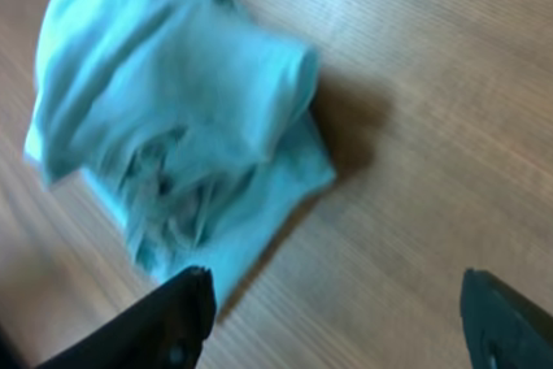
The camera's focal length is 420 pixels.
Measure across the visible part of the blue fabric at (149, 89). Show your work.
Physical size ≈ 19.2 cm
Edge pixels: (51, 1), (288, 212)
Size in the image = √((288 − 51)² + (212 − 1)²) = 317 px
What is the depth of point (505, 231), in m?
0.208
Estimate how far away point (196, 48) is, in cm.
22.2
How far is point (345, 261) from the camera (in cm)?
24.1
